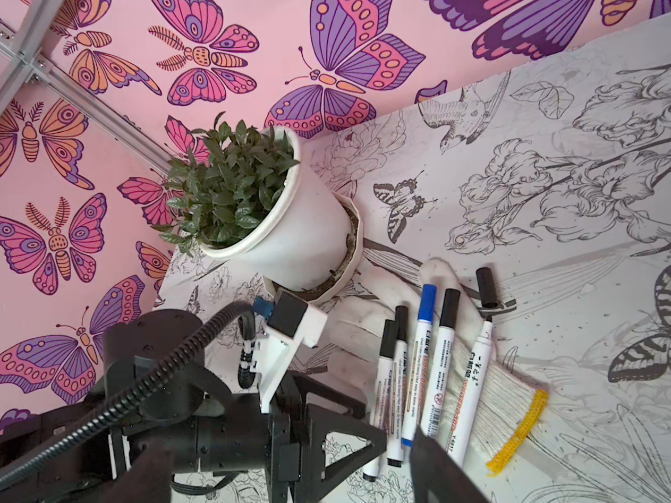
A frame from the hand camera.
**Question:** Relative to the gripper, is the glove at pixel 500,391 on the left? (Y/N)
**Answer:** N.

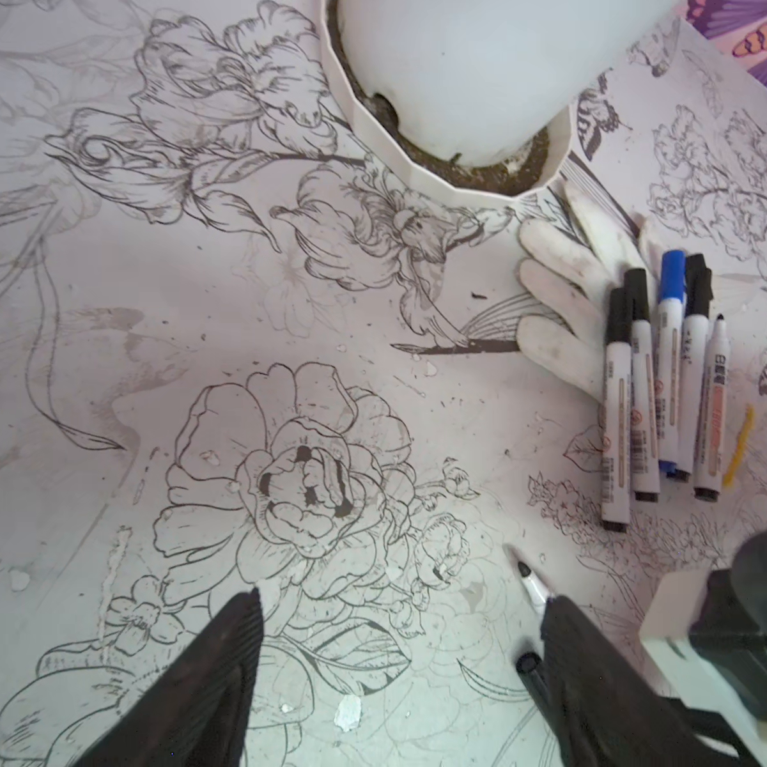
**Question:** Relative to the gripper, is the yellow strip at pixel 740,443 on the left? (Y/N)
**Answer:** N.

